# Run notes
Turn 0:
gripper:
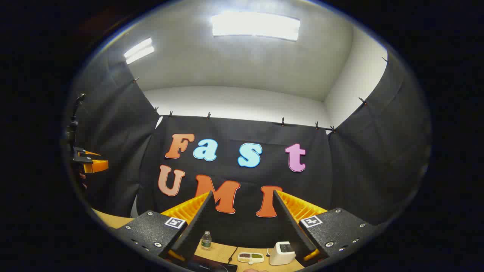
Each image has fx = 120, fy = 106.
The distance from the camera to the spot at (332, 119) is 1.86 metres.
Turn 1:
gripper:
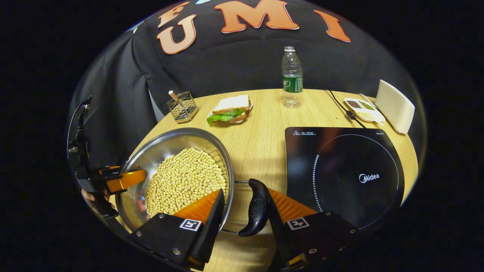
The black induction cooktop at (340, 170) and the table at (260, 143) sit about 0.18 metres from each other.
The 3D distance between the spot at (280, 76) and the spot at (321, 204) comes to 0.59 metres.
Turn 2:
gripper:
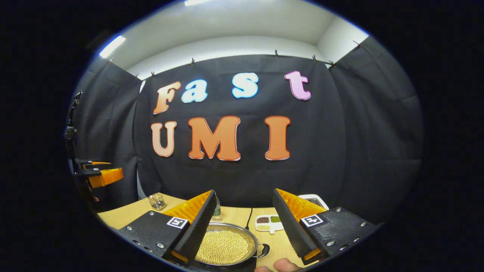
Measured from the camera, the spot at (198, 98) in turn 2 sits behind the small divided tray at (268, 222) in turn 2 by 0.29 metres.
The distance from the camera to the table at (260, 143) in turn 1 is 0.27 metres.
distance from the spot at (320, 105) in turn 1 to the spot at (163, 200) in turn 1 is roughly 0.52 metres
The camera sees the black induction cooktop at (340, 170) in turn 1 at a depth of 0.13 metres.
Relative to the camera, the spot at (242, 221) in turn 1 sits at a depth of 0.15 metres.
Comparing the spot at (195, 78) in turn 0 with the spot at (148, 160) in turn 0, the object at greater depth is the spot at (195, 78) in turn 0.
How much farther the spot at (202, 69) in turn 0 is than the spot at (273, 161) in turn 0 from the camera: 1.14 metres.
